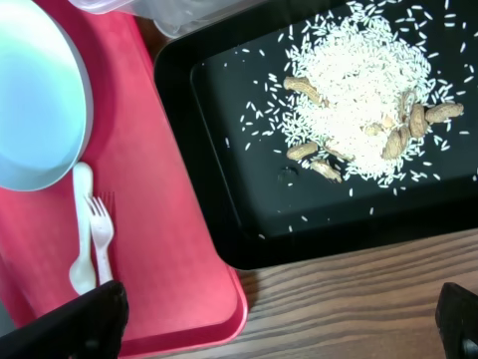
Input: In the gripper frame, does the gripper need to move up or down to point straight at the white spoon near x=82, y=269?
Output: To aim directly at the white spoon near x=82, y=269, the end effector must shift, in its own frame, down.
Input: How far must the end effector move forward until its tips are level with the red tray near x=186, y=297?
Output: Roughly 17.7 cm.
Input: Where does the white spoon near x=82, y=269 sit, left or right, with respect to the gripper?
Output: Going by the photo, left.
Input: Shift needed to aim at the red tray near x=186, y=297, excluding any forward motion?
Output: 9.8 cm left and 17.7 cm down, then it's aligned.
